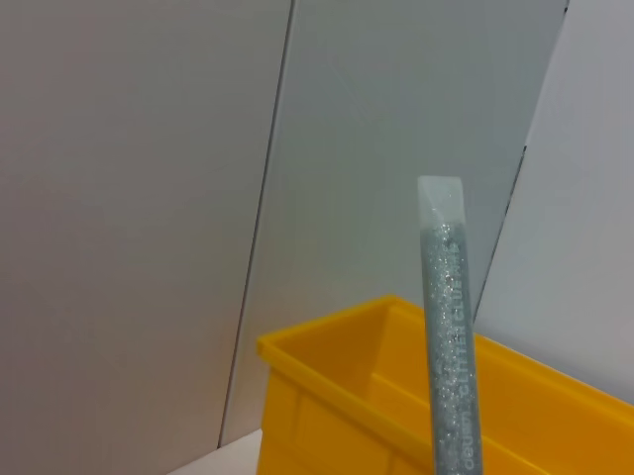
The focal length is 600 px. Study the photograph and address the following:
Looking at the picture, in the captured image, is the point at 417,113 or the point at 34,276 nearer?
the point at 34,276

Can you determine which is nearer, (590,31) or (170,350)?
(170,350)

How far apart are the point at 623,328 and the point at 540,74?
0.926 feet

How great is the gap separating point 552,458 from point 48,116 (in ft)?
1.119

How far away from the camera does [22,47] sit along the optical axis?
244 mm

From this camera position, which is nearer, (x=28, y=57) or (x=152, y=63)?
(x=28, y=57)

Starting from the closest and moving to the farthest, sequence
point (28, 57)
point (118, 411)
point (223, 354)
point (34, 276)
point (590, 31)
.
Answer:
point (28, 57), point (34, 276), point (118, 411), point (223, 354), point (590, 31)

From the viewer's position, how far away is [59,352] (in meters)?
0.307

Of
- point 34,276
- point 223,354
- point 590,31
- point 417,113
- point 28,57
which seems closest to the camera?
point 28,57

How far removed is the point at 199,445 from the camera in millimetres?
419

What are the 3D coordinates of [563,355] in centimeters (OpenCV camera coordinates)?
(28.4, 13.0, 68.5)

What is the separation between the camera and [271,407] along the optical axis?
0.348 m

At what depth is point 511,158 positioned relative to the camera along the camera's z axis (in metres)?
0.663

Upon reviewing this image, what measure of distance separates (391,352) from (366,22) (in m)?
0.229

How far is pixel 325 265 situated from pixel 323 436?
6.24 inches

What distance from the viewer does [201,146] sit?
329 mm

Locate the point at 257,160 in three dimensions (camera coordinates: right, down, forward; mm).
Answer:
(-32, -48, 365)

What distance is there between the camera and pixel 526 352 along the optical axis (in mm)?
709

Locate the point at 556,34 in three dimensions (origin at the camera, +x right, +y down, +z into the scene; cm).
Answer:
(25.7, -21.6, 63.8)

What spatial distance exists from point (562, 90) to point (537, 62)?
48 millimetres

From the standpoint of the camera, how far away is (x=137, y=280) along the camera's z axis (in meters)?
0.327

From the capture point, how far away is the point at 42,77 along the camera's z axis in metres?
0.254

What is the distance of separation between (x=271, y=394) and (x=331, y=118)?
183 millimetres
